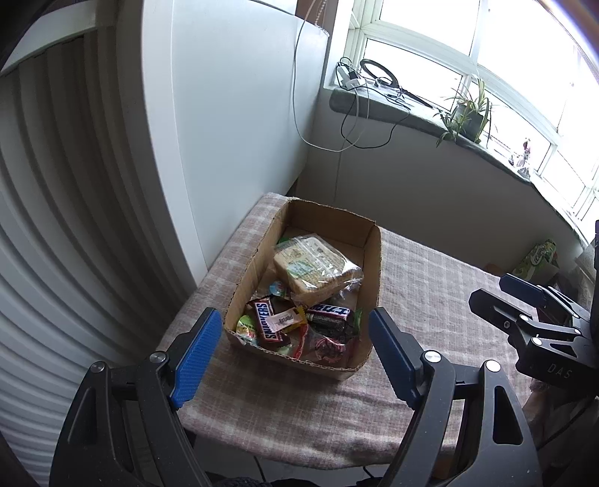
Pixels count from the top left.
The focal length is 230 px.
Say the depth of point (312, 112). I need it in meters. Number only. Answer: 0.631
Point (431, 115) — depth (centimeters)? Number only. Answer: 65.1
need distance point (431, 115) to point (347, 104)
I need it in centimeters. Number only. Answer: 35.1
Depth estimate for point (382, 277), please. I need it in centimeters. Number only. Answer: 38.3
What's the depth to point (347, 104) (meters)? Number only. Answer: 0.618
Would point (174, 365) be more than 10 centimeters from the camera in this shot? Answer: no
